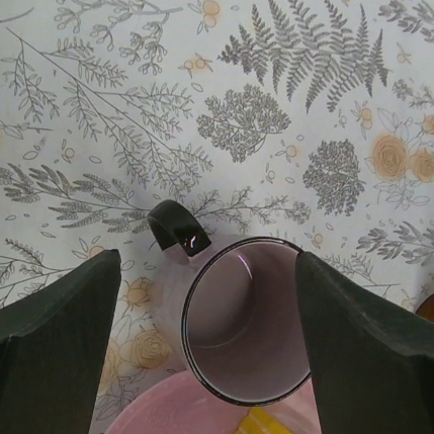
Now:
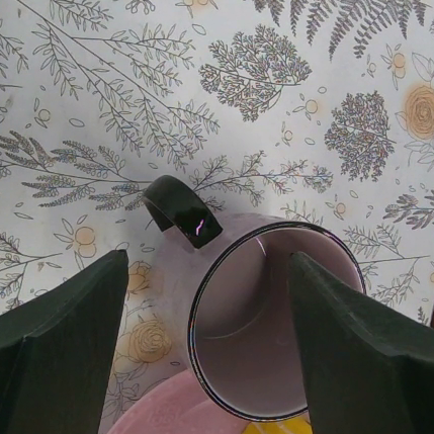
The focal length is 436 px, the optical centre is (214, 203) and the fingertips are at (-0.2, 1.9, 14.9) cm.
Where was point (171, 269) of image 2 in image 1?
[168, 283]
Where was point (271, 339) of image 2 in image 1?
[256, 345]
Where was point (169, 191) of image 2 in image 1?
[170, 210]
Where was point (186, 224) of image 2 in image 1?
[182, 236]
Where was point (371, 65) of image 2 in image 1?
[342, 117]
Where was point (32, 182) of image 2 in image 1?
[57, 207]
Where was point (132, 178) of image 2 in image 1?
[138, 206]
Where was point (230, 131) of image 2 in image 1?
[221, 169]
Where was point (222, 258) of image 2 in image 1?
[209, 264]
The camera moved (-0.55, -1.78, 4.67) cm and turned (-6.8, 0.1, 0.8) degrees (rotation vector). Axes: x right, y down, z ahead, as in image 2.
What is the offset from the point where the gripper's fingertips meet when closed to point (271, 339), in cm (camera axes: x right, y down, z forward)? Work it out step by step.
Same point in image 1: (256, 345)
Lens distortion: small
Corrected for the turn = (256, 345) rotated by (6.8, -0.1, -0.8) degrees = (256, 289)
Disparity in y = 289 − 339 = -50 px
Pixels from centre = 289 − 203 = 86 px
Depth = (focal length × move down − pixels from centre × move ahead) ÷ disparity = (436 × (-1.78) − 86 × 4.67) ÷ (-50) = (-776.08 − 401.62) ÷ (-50) = -1177.7 ÷ (-50) = 23.6 cm
Right of the camera = (x − centre x) × depth ÷ focal length = (271 − 214) × 23.6 ÷ 436 = 3.1 cm
Down from the camera = (y − centre y) × depth ÷ focal length = (339 − 203) × 23.6 ÷ 436 = 7.4 cm
From the fingertips = (right, down, depth) − fingertips = (3.1, 7.4, 23.6) − (-0.2, 1.9, 14.9) = (3.3, 5.5, 8.7) cm
Is that point where the fingertips would close? no
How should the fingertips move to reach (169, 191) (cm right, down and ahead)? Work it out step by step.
Same point in image 1: (170, 210)
Lens distortion: small
Corrected for the turn = (170, 210) rotated by (6.8, -0.1, -0.8) degrees = (169, 159)
Disparity in y = 159 − 191 = -32 px
Pixels from centre = 159 − 203 = -44 px
Depth = (focal length × move down − pixels from centre × move ahead) ÷ disparity = (436 × (-1.78) − (-44) × 4.67) ÷ (-32) = (-776.08 − (-205.48)) ÷ (-32) = -570.6 ÷ (-32) = 17.8 cm
Right of the camera = (x − centre x) × depth ÷ focal length = (169 − 214) × 17.8 ÷ 436 = -1.8 cm
Down from the camera = (y − centre y) × depth ÷ focal length = (191 − 203) × 17.8 ÷ 436 = -0.5 cm
From the fingertips = (right, down, depth) − fingertips = (-1.8, -0.5, 17.8) − (-0.2, 1.9, 14.9) = (-1.6, -2.4, 2.9) cm
Is that point where the fingertips would close? no
